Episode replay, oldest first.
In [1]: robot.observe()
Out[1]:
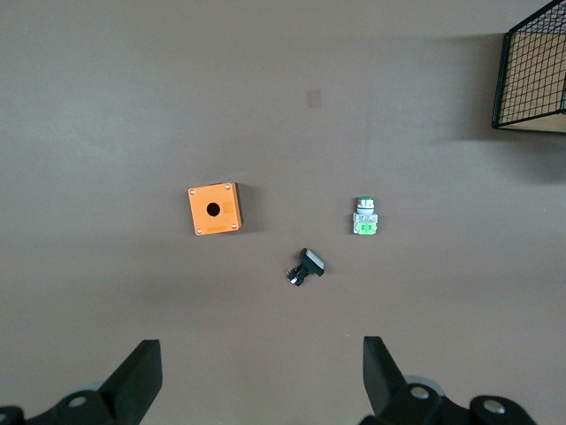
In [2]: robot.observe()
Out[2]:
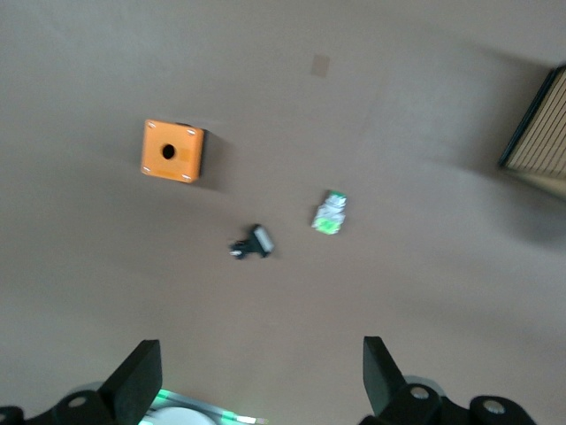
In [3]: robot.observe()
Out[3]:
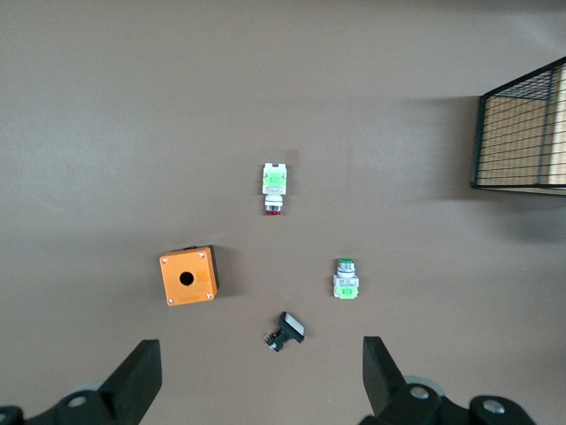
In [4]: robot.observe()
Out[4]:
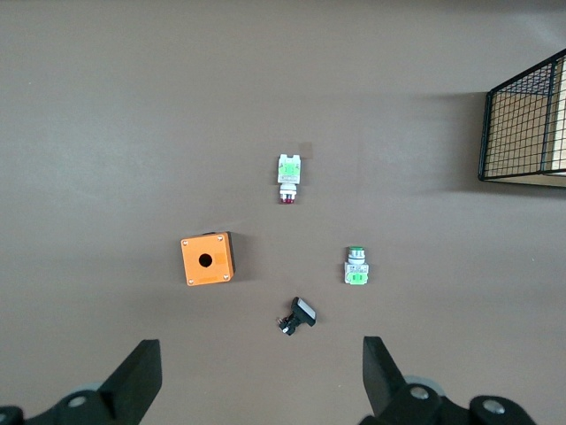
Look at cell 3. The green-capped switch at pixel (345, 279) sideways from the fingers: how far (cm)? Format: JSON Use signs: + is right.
{"right_cm": 10.8}
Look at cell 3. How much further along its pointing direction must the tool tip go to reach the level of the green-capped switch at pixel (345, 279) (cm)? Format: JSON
{"estimate_cm": 39.5}
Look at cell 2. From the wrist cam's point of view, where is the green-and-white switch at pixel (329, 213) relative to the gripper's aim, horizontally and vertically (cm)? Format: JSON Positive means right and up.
{"right_cm": 7.7, "up_cm": 3.4}
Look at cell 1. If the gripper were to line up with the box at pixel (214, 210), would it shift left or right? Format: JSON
{"estimate": "left"}
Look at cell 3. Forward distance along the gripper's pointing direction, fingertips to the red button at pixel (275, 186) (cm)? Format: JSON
{"estimate_cm": 39.3}
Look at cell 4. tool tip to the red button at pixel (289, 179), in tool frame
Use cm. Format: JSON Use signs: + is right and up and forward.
{"right_cm": 1.6, "up_cm": 8.8, "forward_cm": 42.8}
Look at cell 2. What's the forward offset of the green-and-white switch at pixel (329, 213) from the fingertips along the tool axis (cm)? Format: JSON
{"estimate_cm": 36.9}
